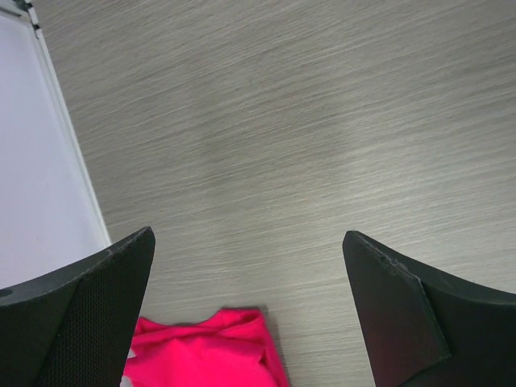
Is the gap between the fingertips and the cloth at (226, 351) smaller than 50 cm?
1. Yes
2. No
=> 1
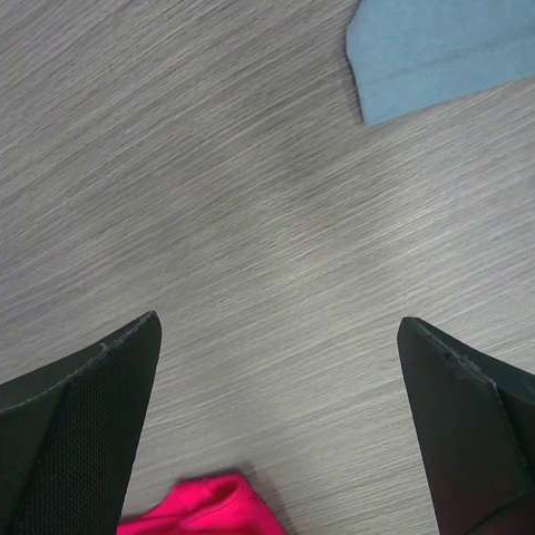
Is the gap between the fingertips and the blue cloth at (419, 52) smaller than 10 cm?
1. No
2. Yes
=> 1
